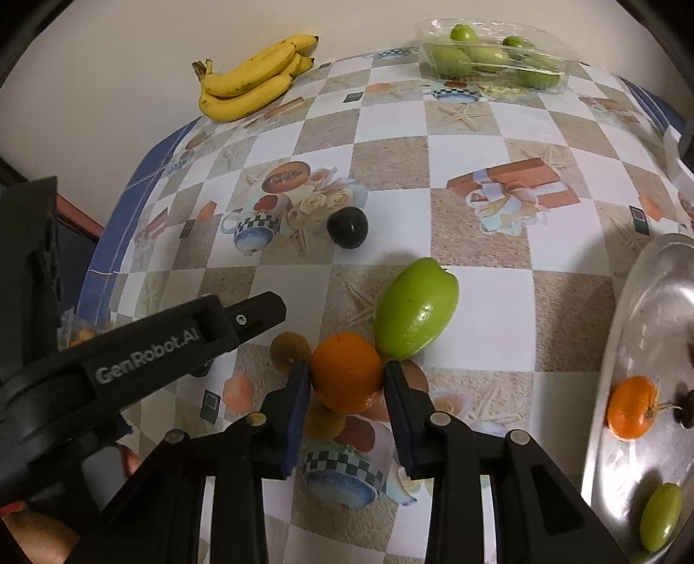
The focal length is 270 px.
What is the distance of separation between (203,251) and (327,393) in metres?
0.204

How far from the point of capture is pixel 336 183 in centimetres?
21.3

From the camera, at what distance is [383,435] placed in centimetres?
13.2

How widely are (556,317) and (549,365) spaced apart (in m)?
0.028

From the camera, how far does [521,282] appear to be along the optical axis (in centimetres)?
13.8

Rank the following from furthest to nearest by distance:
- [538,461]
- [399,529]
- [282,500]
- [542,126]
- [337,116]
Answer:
[337,116] → [542,126] → [282,500] → [399,529] → [538,461]

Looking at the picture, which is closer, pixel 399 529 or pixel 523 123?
pixel 399 529

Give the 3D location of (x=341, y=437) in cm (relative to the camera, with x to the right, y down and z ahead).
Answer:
(-0.3, 8.9, 13.9)

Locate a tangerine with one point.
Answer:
[631,406]

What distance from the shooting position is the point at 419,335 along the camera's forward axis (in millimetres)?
120

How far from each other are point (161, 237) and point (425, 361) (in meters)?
0.341

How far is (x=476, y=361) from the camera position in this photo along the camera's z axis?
0.434 feet

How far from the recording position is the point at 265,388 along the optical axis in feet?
0.547

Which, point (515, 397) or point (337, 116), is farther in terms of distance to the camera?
point (337, 116)

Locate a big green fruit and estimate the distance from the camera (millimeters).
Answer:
(416,309), 120 millimeters

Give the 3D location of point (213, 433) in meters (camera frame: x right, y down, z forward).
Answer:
(-0.103, 0.115, 0.166)

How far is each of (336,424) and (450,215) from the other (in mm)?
147

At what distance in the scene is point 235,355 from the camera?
7.30 inches

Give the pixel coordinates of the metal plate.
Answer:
(645, 304)

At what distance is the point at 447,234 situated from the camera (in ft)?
0.542
